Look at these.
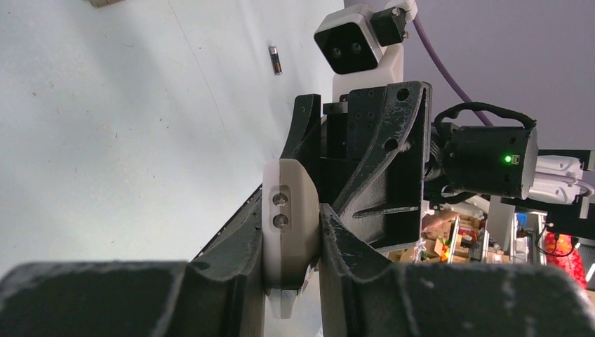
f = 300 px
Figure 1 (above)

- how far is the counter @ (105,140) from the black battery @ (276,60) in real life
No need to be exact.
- 27 cm
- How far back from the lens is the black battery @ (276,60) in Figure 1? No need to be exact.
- 46 cm
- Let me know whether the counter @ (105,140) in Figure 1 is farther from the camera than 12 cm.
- Yes
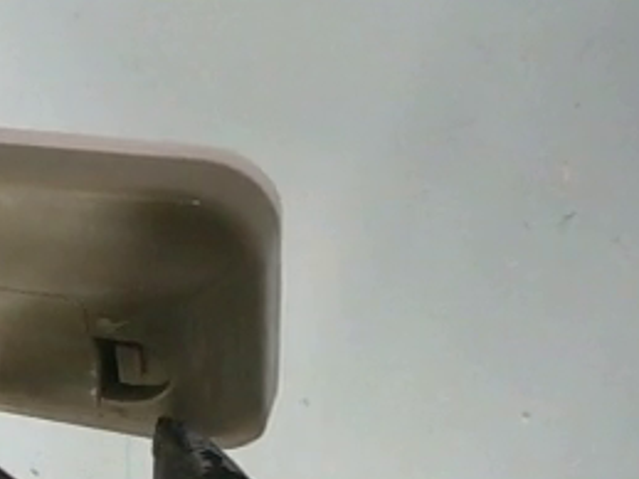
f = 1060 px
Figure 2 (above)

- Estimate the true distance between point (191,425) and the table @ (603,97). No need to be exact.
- 21 cm
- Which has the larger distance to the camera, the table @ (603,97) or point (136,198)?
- The table @ (603,97)
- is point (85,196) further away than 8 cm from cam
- Yes
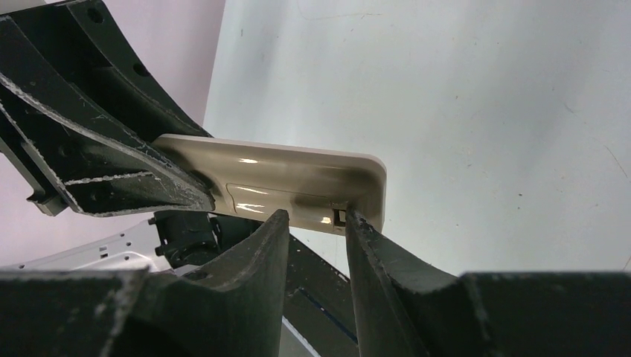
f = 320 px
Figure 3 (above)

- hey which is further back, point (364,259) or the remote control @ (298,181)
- The remote control @ (298,181)
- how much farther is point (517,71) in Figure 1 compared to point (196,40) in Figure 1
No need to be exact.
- 27 cm
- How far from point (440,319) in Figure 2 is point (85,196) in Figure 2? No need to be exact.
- 22 cm
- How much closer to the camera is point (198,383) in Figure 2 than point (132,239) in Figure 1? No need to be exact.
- 16 cm
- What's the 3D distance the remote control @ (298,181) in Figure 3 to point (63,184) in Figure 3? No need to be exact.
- 13 cm
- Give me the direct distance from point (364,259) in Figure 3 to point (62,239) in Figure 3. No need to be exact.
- 77 cm
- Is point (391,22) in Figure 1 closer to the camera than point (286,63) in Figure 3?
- Yes
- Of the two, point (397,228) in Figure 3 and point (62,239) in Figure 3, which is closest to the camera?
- Point (397,228) in Figure 3
